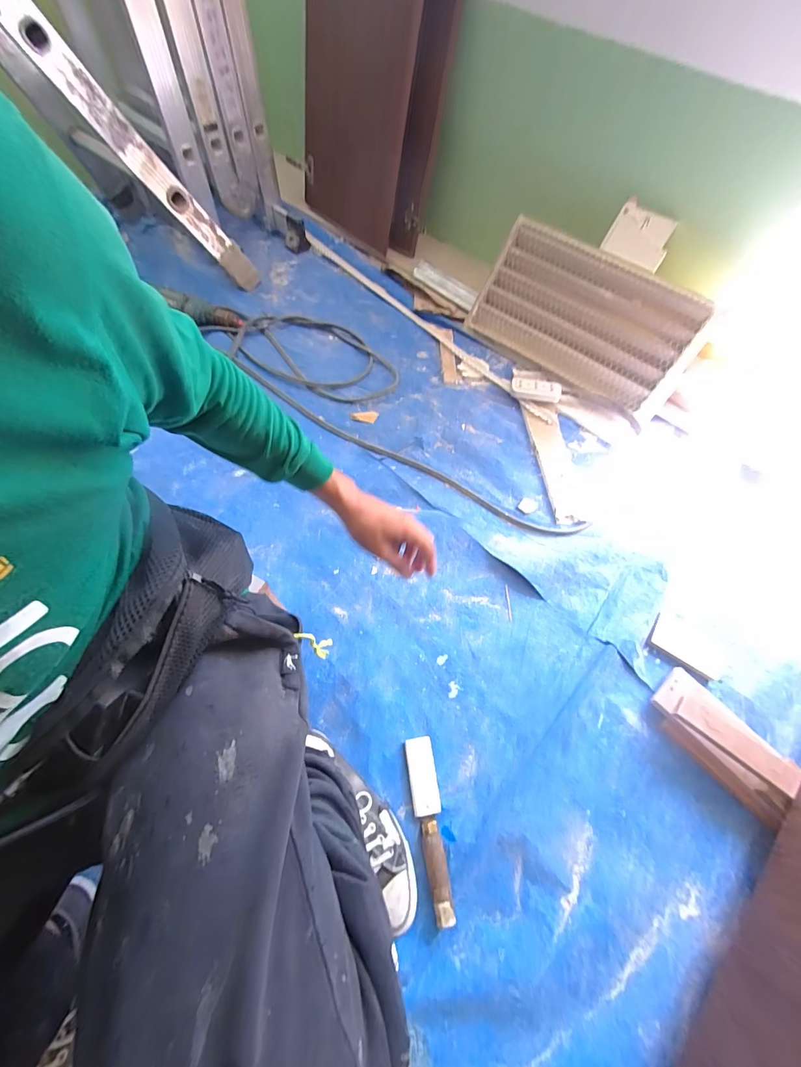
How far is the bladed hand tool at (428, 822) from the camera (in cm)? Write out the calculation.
Edges: (416, 737), (444, 929)
Actual span across the view ≈ 29.0 cm
Span in pixels = √((444 − 416)² + (929 − 737)²) = 194 px
Focal length ≈ 390 px
Distance = focal length × actual span / span in pixels = 390 × 29.0 / 194 = 58.3 cm
